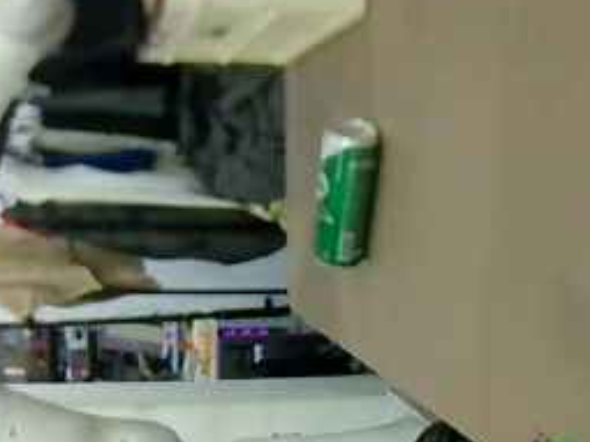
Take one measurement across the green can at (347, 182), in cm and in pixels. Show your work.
True size: about 14.0 cm
Edge pixels: (344, 265), (350, 122)
Apparent size = sqrt((350 - 344)^2 + (265 - 122)^2) = 143 px
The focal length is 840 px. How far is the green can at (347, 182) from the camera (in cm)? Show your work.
Depth = focal length * true size / apparent size = 840 * 14.0 / 143 = 82.2 cm
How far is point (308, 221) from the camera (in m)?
1.050
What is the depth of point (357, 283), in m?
0.856
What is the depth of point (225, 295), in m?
2.419
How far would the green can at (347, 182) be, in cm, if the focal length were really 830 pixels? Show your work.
Depth = focal length * true size / apparent size = 830 * 14.0 / 143 = 81.3 cm
